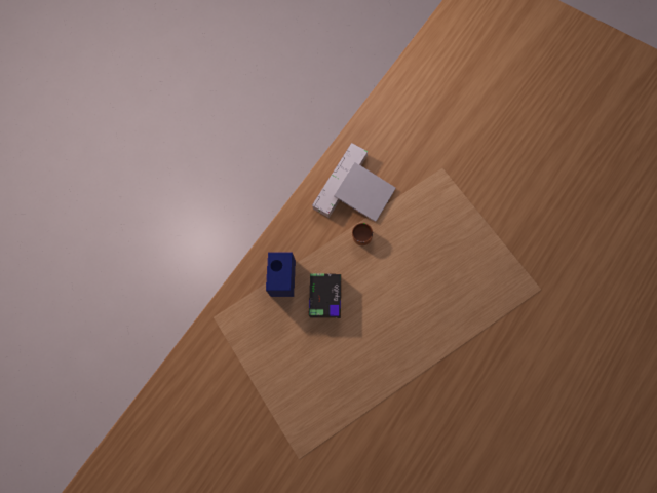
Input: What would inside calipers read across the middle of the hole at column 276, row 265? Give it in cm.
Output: 2.0
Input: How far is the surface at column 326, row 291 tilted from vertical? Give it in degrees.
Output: 90
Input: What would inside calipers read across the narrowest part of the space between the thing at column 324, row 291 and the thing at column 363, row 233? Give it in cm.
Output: 6.3
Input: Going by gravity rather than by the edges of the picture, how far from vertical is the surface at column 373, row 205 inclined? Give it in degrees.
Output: 77
